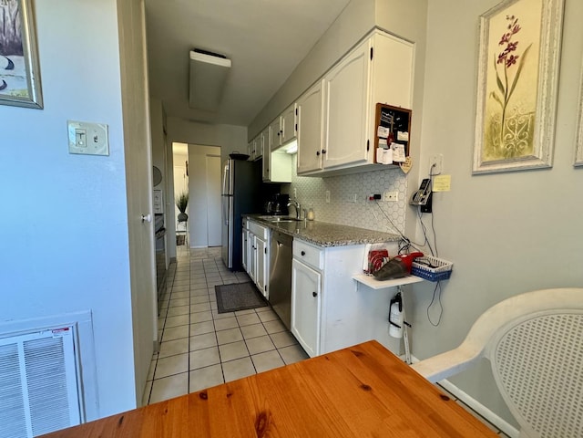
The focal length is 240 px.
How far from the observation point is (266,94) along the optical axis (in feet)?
10.7

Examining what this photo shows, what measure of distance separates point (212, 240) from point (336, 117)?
4.60 meters

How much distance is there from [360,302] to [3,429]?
1.70m

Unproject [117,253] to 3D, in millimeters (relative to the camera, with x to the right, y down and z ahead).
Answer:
(-781, 153, 1060)

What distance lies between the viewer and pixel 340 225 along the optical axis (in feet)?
7.76

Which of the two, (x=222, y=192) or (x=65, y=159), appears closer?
(x=65, y=159)

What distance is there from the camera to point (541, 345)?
30.6 inches

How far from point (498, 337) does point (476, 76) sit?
4.40 feet

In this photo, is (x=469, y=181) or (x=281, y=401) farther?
(x=469, y=181)

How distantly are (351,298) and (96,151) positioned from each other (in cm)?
157

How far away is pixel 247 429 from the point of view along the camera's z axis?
0.44 meters

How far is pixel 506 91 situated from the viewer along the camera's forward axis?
1.19 metres

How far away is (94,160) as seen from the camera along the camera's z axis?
3.31ft

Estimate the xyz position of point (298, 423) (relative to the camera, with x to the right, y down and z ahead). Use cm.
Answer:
(1, 40, 46)

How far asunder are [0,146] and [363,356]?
147cm

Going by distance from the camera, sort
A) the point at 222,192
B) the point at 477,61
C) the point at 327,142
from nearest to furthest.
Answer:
the point at 477,61
the point at 327,142
the point at 222,192

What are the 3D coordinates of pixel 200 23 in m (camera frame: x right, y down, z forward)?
(-0.76, -1.63, 1.97)

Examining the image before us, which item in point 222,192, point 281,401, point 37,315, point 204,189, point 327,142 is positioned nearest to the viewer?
point 281,401

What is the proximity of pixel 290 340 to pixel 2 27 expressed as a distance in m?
2.28

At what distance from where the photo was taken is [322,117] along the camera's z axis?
2.05 meters

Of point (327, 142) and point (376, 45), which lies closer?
point (376, 45)

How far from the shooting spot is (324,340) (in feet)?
4.96

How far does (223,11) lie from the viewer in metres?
1.84
